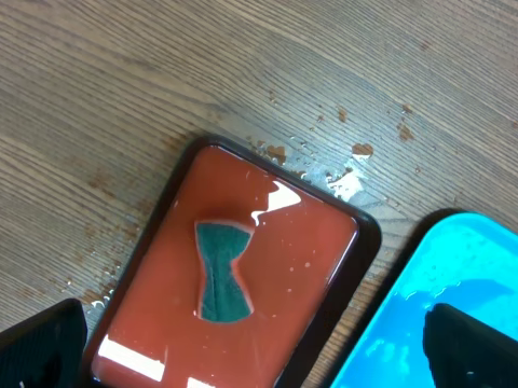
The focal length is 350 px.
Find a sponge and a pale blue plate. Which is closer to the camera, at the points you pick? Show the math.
Sponge: at (225, 236), depth ≈ 30.4 cm
Pale blue plate: at (476, 269), depth ≈ 35.4 cm
Comparison: 30.4 < 35.4
Answer: sponge
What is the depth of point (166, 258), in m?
0.328
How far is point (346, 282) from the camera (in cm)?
34.3
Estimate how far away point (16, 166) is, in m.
0.315
